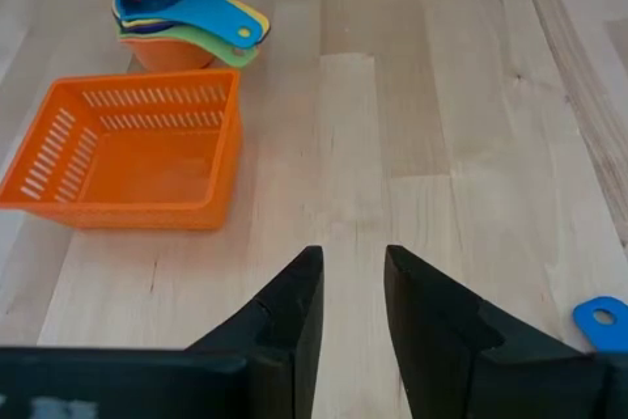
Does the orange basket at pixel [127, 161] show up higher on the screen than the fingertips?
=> yes
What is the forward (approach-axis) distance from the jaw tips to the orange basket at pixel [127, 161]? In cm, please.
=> 23.6 centimetres
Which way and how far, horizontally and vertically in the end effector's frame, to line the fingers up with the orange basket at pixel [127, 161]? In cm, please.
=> left 16.3 centimetres, then down 4.3 centimetres
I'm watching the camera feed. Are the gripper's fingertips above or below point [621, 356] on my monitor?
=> above
